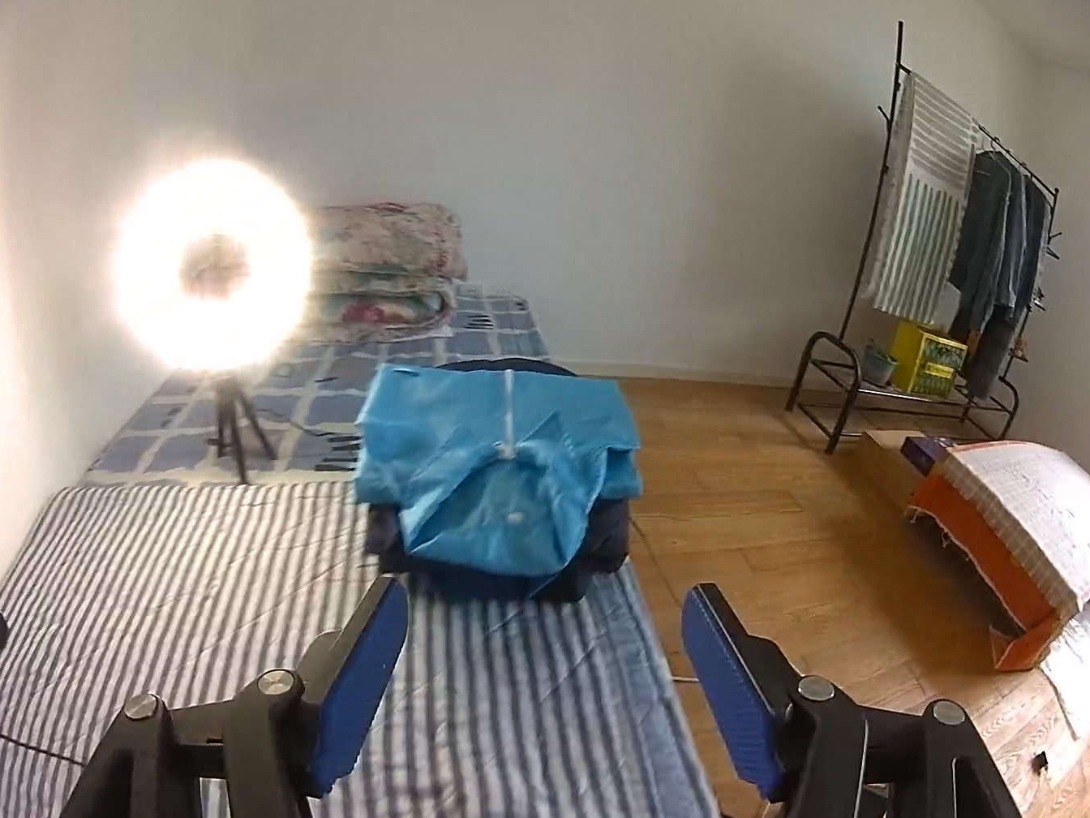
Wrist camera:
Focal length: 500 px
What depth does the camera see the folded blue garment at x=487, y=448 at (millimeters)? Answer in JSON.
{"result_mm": 571}

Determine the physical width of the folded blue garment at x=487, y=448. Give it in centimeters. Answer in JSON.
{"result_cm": 34.1}

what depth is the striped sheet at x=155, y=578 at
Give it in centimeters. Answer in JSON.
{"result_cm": 58.7}

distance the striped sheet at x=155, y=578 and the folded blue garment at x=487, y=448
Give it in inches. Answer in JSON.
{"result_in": 23.4}

